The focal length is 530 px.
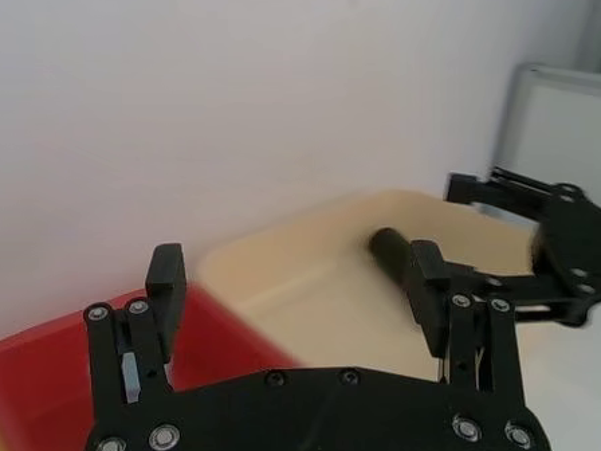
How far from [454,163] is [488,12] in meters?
0.228

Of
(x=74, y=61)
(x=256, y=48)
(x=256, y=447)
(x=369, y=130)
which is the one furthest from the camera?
(x=369, y=130)

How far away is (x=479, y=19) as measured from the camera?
0.736m

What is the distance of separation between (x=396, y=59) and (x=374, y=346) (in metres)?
0.349

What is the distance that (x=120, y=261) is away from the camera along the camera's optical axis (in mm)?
491

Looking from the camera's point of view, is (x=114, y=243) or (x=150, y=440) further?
(x=114, y=243)

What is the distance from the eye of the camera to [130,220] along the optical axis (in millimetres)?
483

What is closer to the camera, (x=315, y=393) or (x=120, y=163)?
(x=315, y=393)

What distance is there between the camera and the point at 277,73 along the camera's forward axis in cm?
53.0

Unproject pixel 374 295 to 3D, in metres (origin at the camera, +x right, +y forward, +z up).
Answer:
(0.094, 0.673, -0.088)

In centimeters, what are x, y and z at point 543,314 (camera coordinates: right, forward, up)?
(11.7, 25.7, -4.3)

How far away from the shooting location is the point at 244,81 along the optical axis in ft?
1.665

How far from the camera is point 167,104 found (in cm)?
45.9

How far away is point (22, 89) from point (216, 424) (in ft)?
1.139

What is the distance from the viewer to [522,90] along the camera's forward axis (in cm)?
83.5

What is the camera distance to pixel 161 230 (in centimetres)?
51.3

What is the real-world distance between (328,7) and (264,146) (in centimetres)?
15.9

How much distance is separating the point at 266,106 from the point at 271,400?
455mm

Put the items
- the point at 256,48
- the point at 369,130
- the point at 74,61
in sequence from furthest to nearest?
the point at 369,130
the point at 256,48
the point at 74,61

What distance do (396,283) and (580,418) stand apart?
0.249 metres

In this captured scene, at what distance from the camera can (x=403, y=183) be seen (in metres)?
0.768

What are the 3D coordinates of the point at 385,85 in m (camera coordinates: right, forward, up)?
(0.107, 0.658, 0.176)

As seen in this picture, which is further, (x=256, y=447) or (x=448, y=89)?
(x=448, y=89)
